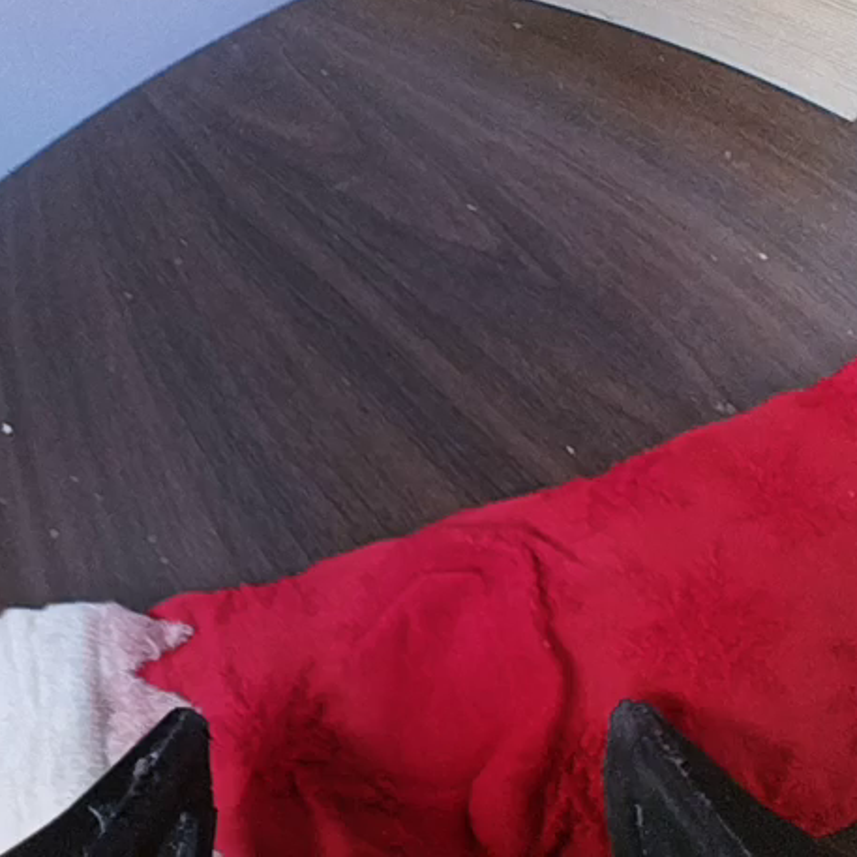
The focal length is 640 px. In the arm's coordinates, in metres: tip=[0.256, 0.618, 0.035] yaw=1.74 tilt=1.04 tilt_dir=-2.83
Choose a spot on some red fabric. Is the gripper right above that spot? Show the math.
Red fabric: pixel (771, 576)
Where the gripper would land: (419, 748)
Gap right in the picture ≈ 0.066 m
Gap up in the picture ≈ 0.021 m
Picture right, in the arm's axes = (cos(yaw), sin(yaw)) = (cos(1.74), sin(1.74)) = (-0.168, 0.986)
Picture up, in the arm's axes = (-sin(yaw), cos(yaw)) = (-0.986, -0.168)
Move = gap right * picture right + gap up * picture up = 0.066 * (-0.168, 0.986) + 0.021 * (-0.986, -0.168) = (-0.032, 0.062) m
Target = tip + move = (0.256, 0.618) + (-0.032, 0.062) = (0.224, 0.680) m
Distance to move = sqrt((-0.032)^2 + 0.062^2) = 0.070 m
Lined up (within 0.02 m)? 0.070 >= 0.02, so no
